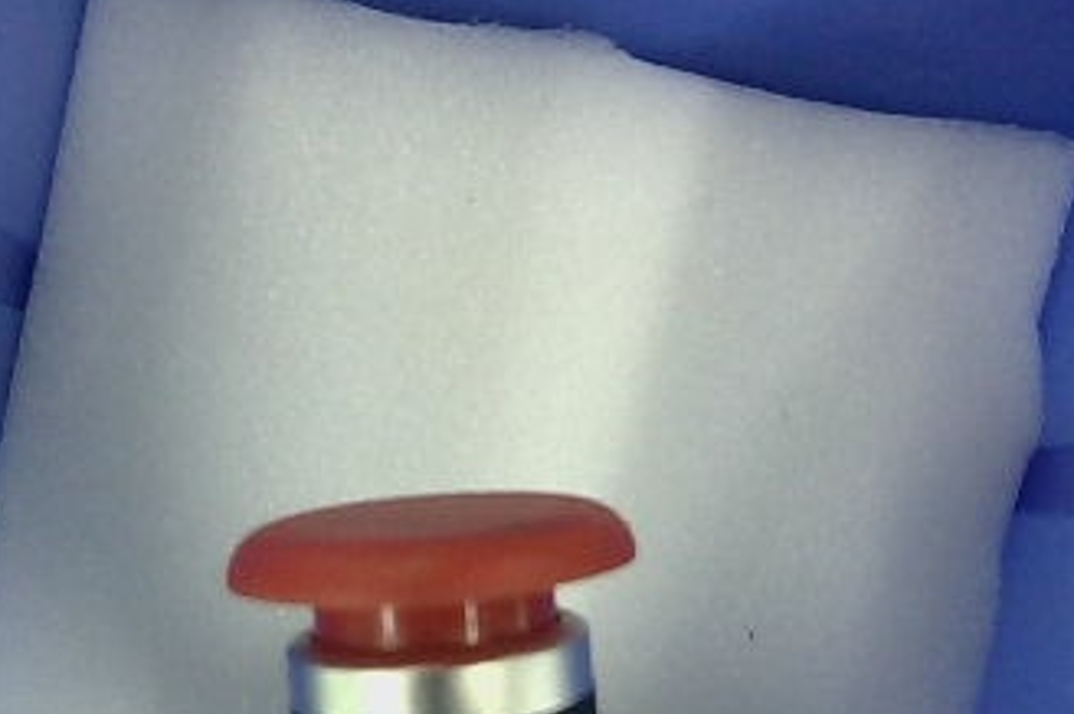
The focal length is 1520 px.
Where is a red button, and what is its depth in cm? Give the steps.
Pixel: (430, 555)
Edge pixels: (234, 586), (613, 567)
Size in pixels = sqrt((613 - 234)**2 + (586 - 567)**2) = 379 px
Real size ~ 3.8 cm
Distance = focal length * real size / size in pixels = 1520 * 3.8 / 379 = 15.2 cm
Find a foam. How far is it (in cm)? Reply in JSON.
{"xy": [839, 463], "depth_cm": 24.4}
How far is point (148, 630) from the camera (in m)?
0.25
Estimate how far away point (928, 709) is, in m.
0.24
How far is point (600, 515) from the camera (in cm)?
15.6
